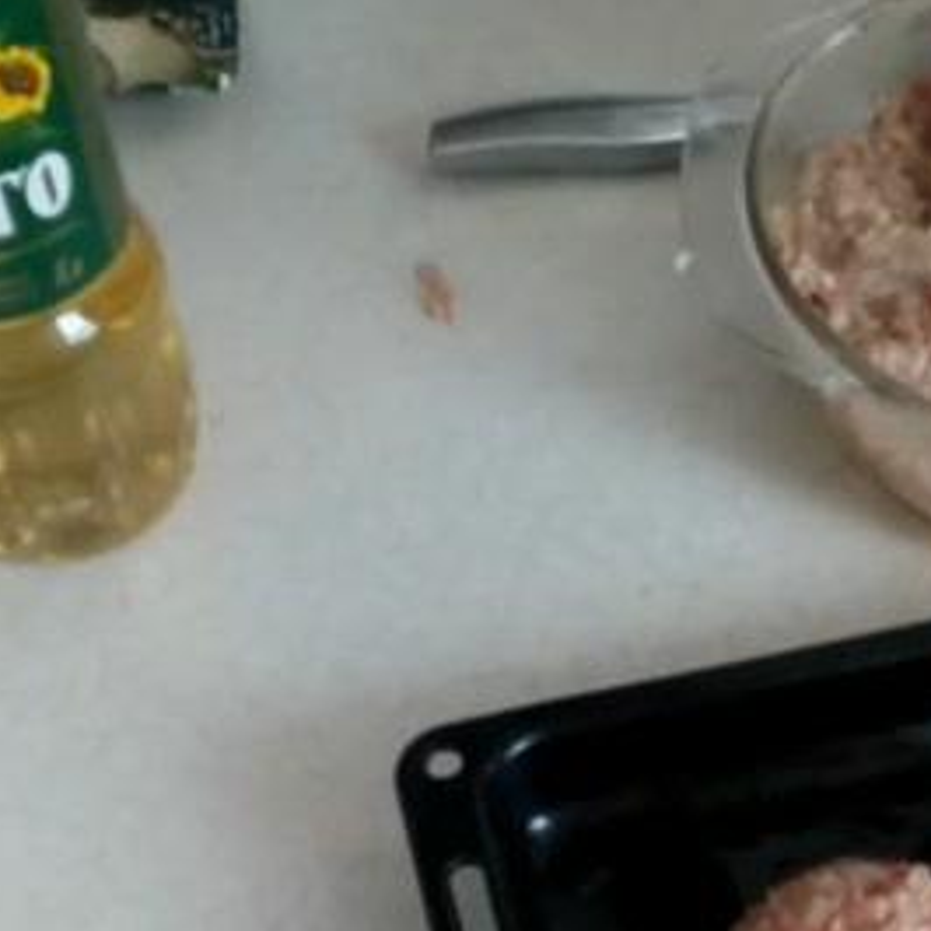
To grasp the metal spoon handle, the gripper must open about 2.3cm.
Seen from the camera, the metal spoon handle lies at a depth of 105.3cm.
